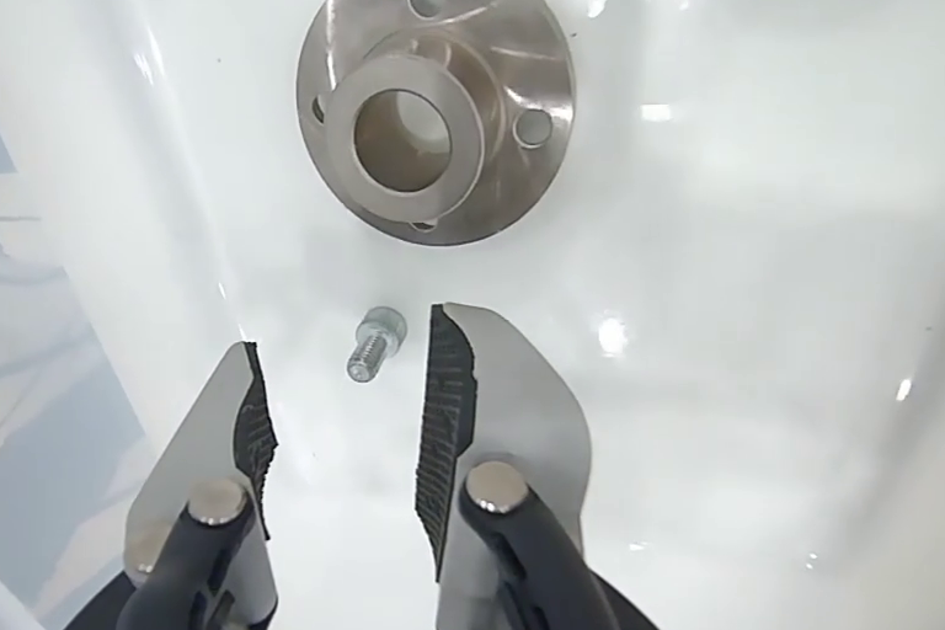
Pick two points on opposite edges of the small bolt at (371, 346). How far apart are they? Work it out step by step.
Real size ≈ 2.2 cm
Endpoints: (349, 377), (397, 311)
Size in pixels = √((397 − 349)² + (377 − 311)²) = 82 px
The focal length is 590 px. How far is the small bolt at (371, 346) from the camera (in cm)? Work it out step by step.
Distance = focal length × real size ÷ size in pixels = 590 × 2.2 ÷ 82 = 15.8 cm
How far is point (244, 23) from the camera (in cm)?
12.3
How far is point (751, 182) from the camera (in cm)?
11.1
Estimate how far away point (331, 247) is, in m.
0.15
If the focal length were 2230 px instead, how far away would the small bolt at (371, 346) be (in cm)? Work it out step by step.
Distance = focal length × real size ÷ size in pixels = 2230 × 2.2 ÷ 82 = 59.8 cm
